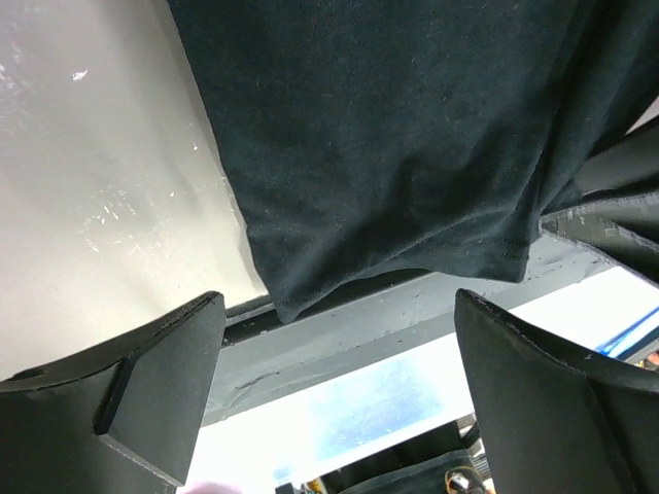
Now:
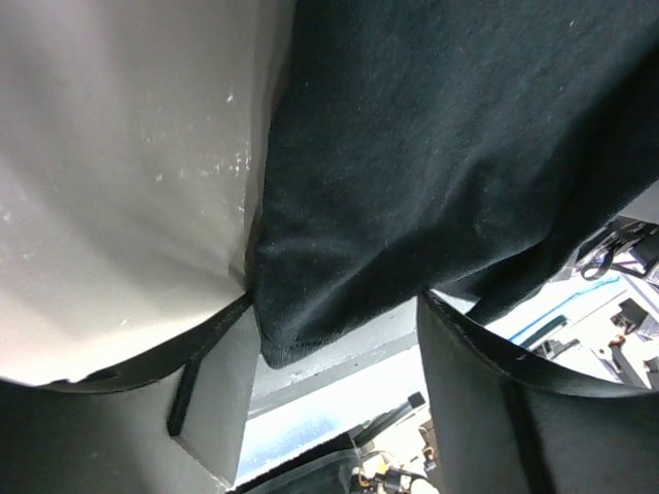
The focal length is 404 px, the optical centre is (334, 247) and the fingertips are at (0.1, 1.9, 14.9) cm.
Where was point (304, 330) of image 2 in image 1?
[294, 290]
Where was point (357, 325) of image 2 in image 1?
[337, 288]
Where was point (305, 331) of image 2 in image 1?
[294, 291]
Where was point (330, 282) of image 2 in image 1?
[299, 254]
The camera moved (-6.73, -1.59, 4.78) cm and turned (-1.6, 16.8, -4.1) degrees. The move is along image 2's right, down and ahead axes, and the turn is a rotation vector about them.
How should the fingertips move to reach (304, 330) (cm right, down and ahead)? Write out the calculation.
Match in image 1: (294, 290)
Lens distortion: small
Without the rotation = (294, 290) rotated by (1.6, -16.8, 4.1) degrees = (164, 274)
Disparity in x = 164 - 304 = -140 px
Pixels from centre = 164 - 334 = -170 px
Depth = (focal length * move right - pixels from centre * move ahead) / disparity = (404 * (-6.73) - (-170) * 4.78) / (-140) = (-2718.92 - (-812.6)) / (-140) = -1906.32 / (-140) = 13.6 cm
Right of the camera = (x - centre x) * depth / focal length = (304 - 334) * 13.6 / 404 = -1.0 cm
Down from the camera = (y - centre y) * depth / focal length = (330 - 247) * 13.6 / 404 = 2.8 cm
Offset = (right, down, depth) - fingertips = (-1.0, 2.8, 13.6) - (0.1, 1.9, 14.9) = (-1.1, 0.9, -1.3) cm
Between the fingers? yes
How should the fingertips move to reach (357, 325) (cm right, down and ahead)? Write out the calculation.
Match in image 1: (337, 288)
Lens distortion: small
Without the rotation = (337, 288) rotated by (1.6, -16.8, 4.1) degrees = (213, 274)
Disparity in x = 213 - 357 = -144 px
Pixels from centre = 213 - 334 = -121 px
Depth = (focal length * move right - pixels from centre * move ahead) / disparity = (404 * (-6.73) - (-121) * 4.78) / (-144) = (-2718.92 - (-578.38)) / (-144) = -2140.54 / (-144) = 14.9 cm
Right of the camera = (x - centre x) * depth / focal length = (357 - 334) * 14.9 / 404 = 0.8 cm
Down from the camera = (y - centre y) * depth / focal length = (325 - 247) * 14.9 / 404 = 2.9 cm
Offset = (right, down, depth) - fingertips = (0.8, 2.9, 14.9) - (0.1, 1.9, 14.9) = (0.7, 1.0, 0.0) cm
Between the fingers? yes
